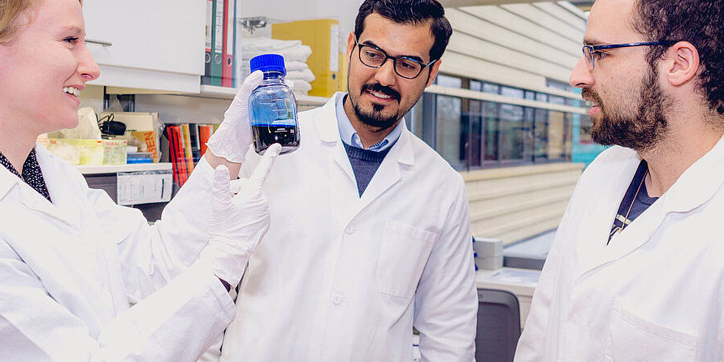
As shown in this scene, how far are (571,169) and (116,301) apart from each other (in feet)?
9.43

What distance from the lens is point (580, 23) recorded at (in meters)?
3.40

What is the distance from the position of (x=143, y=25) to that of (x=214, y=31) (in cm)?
34

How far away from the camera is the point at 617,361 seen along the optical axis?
1.23 metres

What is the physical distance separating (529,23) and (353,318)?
2.46 m

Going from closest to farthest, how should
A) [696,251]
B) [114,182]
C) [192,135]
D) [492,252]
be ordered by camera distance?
[696,251] < [114,182] < [192,135] < [492,252]

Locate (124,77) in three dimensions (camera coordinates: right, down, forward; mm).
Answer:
(-714, -312, 2058)

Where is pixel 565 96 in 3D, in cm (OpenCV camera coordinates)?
(104, -43, 355)

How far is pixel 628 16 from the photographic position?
4.28 feet

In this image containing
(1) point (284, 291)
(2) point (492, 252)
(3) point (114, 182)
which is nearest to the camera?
(1) point (284, 291)

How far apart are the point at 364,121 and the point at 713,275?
0.79 m

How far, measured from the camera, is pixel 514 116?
11.9 feet

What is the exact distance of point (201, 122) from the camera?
2697 mm

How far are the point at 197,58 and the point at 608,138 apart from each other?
143 centimetres

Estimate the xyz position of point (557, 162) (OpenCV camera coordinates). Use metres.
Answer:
(1.01, -0.09, 3.60)

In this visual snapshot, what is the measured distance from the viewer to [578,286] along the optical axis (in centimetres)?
132

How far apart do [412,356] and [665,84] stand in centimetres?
80

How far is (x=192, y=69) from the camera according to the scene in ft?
7.48

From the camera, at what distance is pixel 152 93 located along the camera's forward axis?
2448 mm

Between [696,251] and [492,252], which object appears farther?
[492,252]

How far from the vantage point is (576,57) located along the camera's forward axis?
3.45 metres

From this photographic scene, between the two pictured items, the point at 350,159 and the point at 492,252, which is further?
the point at 492,252

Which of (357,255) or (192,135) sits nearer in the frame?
(357,255)
